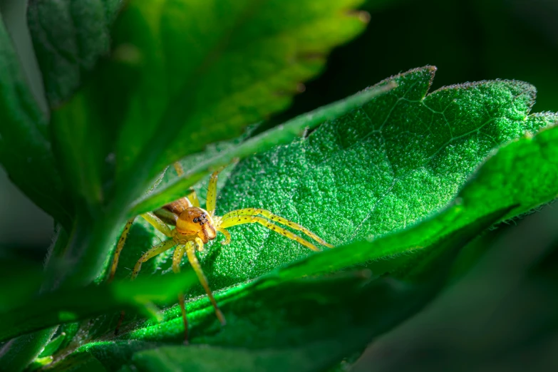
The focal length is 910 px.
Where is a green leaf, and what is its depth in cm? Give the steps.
Location: (288, 321)
Edge pixels: (74, 356), (505, 210)
Apparent size = √((505 − 74)² + (356 − 210)²) = 455 px
Real size ≈ 4.3 cm
Depth = focal length × real size ÷ apparent size = 910 × 4.3 ÷ 455 = 8.6 cm
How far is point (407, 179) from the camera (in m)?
0.109
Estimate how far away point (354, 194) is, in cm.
11.1
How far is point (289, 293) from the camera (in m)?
0.088
